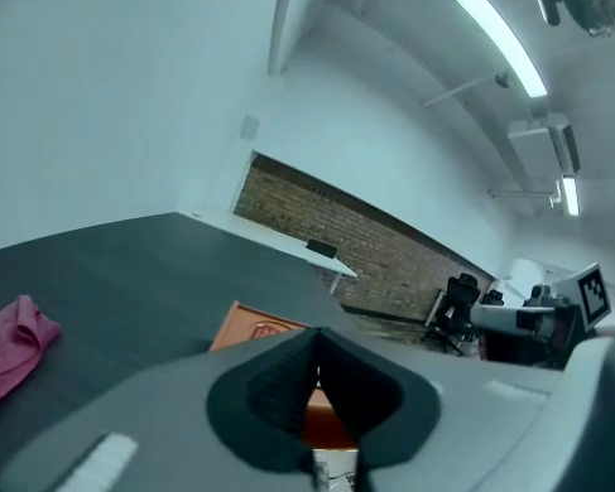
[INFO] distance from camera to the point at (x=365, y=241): 7 feet
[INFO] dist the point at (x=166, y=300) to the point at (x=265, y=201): 5 feet
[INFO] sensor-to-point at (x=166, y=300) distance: 1 foot
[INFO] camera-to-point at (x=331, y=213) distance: 7 feet
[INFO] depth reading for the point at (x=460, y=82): 4 feet
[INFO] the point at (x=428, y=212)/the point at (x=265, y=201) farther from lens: the point at (x=428, y=212)
